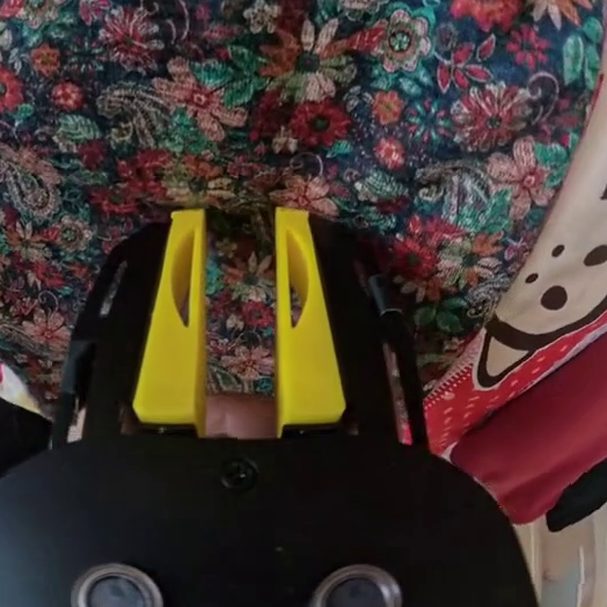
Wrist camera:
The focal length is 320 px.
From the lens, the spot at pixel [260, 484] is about 51 mm away.
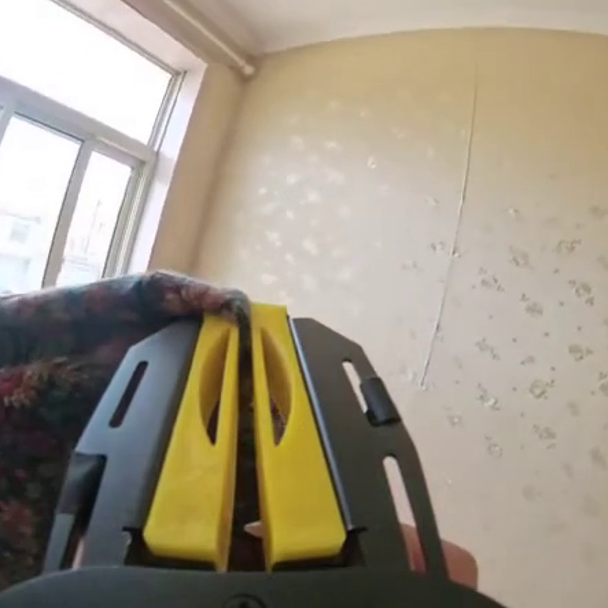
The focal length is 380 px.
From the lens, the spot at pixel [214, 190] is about 2204 mm away.
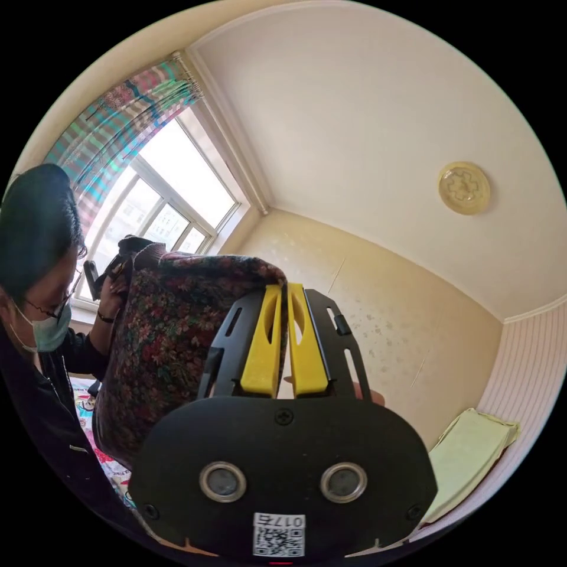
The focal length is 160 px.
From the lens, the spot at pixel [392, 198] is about 1169 mm away.
